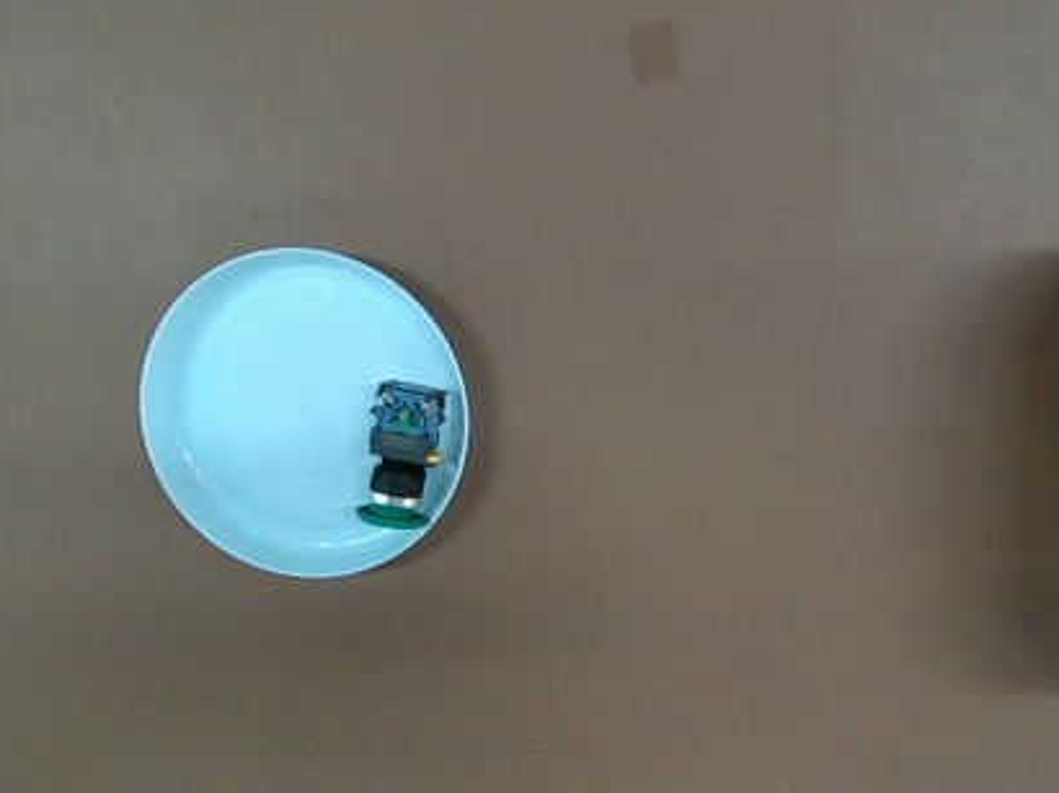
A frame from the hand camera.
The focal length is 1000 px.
In terms of width, is the plate located at x=241, y=399 larger than 40 centimetres? Write 1 for yes and 0 for no.
Answer:
0
Is it left or right that the plate located at x=241, y=399 needs to move in order to be horizontally centred in the image?
Answer:
right
